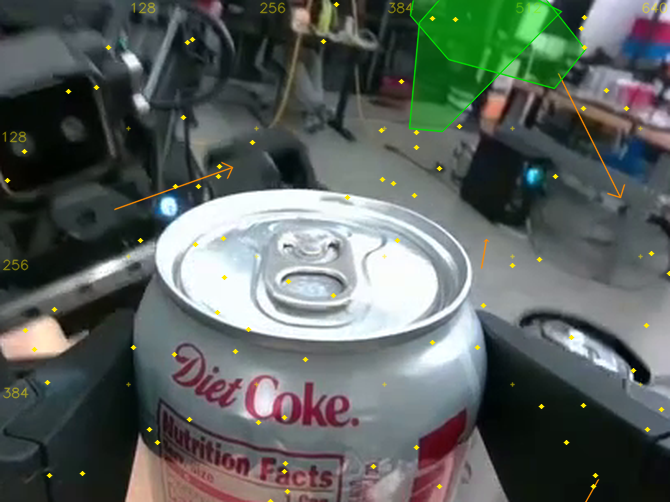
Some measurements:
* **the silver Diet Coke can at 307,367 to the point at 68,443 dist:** 0.03 metres
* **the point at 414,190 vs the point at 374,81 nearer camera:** The point at 414,190
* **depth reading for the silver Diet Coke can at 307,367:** 0.07 metres
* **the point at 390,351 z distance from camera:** 0.08 metres
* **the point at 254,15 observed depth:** 3.47 metres
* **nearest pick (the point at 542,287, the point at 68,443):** The point at 68,443
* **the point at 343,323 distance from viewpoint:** 0.08 metres
